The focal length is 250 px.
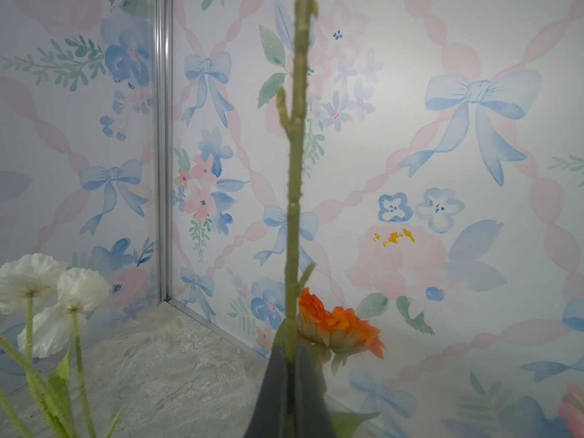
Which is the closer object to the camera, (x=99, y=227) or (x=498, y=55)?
(x=498, y=55)

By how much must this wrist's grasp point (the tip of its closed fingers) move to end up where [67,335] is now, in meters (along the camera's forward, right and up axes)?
(0.131, -0.206, -0.051)

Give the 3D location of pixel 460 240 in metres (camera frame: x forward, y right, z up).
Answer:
(0.429, 0.293, -0.035)

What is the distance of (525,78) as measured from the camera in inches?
13.92

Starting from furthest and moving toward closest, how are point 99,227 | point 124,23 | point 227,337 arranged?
point 227,337 > point 99,227 > point 124,23

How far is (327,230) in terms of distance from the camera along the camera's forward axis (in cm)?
53.8

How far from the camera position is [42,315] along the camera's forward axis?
216mm

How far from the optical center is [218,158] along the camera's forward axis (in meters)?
0.63

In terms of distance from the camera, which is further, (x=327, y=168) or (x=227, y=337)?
(x=227, y=337)

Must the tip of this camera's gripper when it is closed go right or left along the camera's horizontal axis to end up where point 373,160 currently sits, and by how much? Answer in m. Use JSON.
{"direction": "right", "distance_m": 0.157}

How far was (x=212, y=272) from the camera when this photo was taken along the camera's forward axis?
72.1 centimetres

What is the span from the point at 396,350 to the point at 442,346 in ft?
0.28

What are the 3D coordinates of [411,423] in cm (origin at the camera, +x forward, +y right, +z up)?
(53.3, 26.0, -41.4)

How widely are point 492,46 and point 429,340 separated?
0.48 meters

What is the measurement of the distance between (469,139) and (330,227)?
0.28 metres

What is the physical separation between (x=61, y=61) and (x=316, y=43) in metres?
0.48

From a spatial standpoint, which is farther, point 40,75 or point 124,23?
point 124,23

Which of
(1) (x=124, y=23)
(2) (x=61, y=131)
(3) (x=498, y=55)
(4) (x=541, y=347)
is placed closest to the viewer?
(3) (x=498, y=55)

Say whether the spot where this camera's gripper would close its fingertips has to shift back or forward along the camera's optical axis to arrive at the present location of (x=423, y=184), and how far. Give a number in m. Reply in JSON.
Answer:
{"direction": "forward", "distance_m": 0.344}

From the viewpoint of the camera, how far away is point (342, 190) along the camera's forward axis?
1.662 feet

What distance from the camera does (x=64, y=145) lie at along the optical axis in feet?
1.63

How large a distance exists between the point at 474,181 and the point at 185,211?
0.69 meters

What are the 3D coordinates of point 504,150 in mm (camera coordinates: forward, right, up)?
(379, 327, 98)

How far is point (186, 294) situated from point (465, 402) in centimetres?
75.5

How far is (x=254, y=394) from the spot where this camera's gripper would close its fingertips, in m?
0.59

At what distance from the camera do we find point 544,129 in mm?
355

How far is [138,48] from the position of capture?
57.1cm
